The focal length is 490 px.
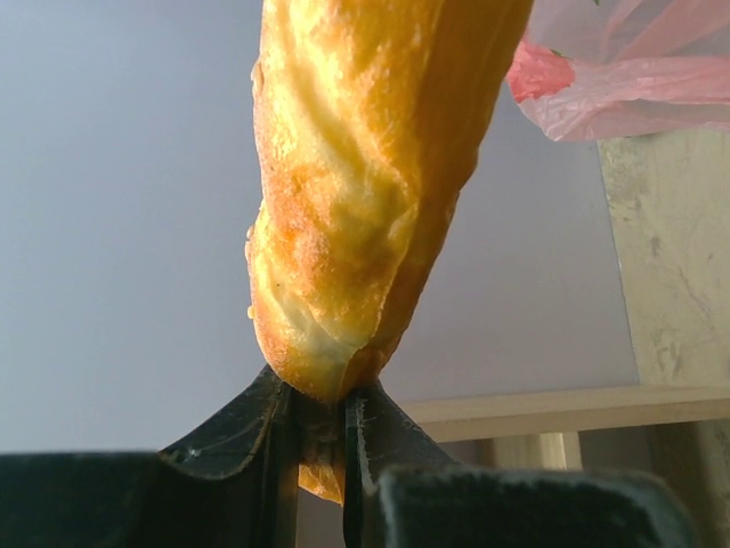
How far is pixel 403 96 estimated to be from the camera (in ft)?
0.225

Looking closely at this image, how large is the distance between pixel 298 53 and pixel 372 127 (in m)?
0.016

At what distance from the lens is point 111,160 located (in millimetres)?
573

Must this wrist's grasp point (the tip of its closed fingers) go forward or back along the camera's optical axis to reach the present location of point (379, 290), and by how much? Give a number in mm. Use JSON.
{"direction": "back", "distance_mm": 62}

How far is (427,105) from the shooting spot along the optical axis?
0.070m

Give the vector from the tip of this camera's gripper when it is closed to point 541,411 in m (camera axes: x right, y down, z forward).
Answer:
(0.143, 0.078, 0.221)

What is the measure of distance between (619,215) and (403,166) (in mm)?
636

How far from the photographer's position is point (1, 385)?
0.510m

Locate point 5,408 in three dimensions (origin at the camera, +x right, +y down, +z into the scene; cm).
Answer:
(-38.3, 14.2, 50.6)

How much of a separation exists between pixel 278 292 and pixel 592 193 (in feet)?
2.131

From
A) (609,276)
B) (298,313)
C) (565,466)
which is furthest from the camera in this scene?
(609,276)

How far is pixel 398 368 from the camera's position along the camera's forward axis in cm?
55.9

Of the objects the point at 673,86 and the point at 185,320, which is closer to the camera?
the point at 673,86

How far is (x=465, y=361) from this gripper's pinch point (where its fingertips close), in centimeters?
45.1

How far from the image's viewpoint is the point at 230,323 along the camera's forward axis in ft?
1.801

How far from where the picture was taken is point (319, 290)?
86 mm

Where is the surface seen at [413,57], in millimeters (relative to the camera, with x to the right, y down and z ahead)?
(7, -29, 66)

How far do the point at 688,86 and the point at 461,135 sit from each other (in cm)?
23.6

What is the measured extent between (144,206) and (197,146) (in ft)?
0.316

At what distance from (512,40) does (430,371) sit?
0.516 m

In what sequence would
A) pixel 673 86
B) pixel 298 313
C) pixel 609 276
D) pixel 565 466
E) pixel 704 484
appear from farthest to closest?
pixel 609 276, pixel 704 484, pixel 565 466, pixel 673 86, pixel 298 313

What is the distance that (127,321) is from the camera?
0.537 metres

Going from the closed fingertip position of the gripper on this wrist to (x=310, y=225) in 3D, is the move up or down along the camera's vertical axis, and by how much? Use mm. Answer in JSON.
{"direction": "up", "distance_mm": 34}

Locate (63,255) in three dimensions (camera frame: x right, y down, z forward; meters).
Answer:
(-0.342, -0.021, 0.544)

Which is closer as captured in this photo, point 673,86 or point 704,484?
point 673,86

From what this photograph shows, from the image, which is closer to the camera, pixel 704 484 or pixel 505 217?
pixel 704 484

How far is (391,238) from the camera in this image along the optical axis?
8.0cm
